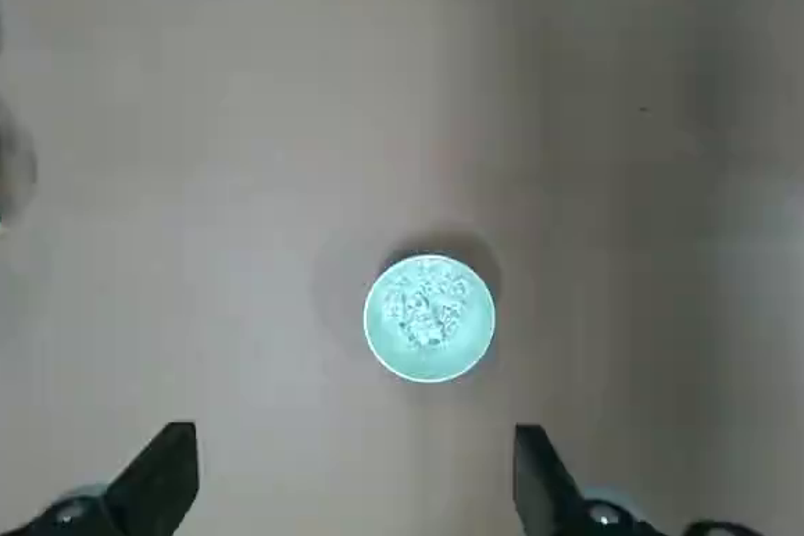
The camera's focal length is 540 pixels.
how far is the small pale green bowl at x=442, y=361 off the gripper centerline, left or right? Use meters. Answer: right: 0.061 m
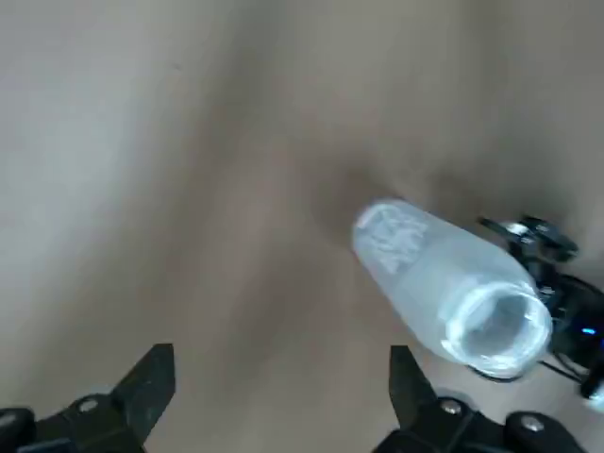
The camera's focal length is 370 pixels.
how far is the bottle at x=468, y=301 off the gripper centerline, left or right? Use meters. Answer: right: 0.114 m
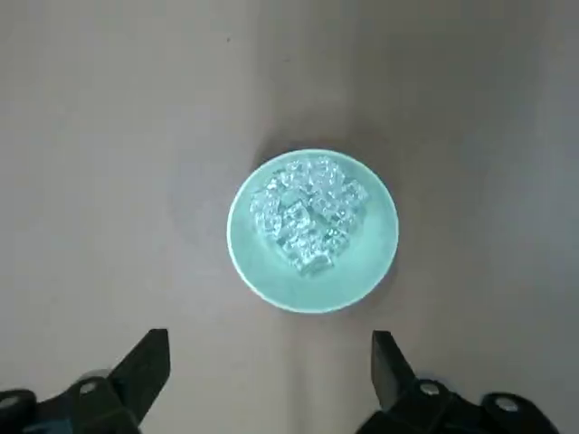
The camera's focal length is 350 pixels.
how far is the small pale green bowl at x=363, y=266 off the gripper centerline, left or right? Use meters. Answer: right: 0.068 m
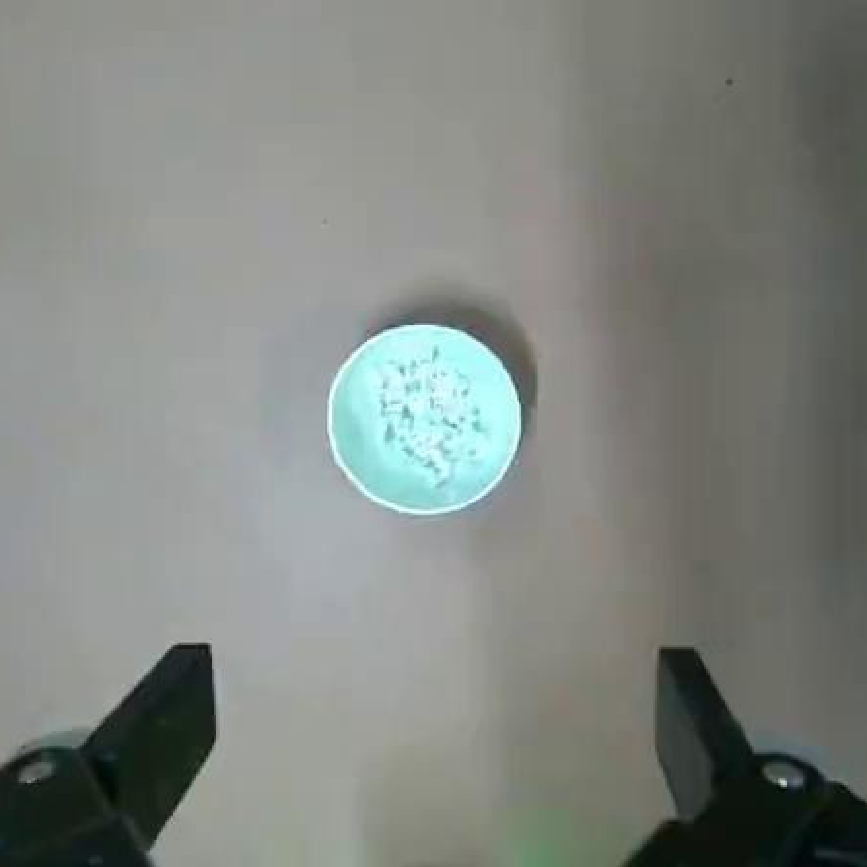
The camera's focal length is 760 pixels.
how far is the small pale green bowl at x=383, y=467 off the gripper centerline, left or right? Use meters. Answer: left: 0.070 m
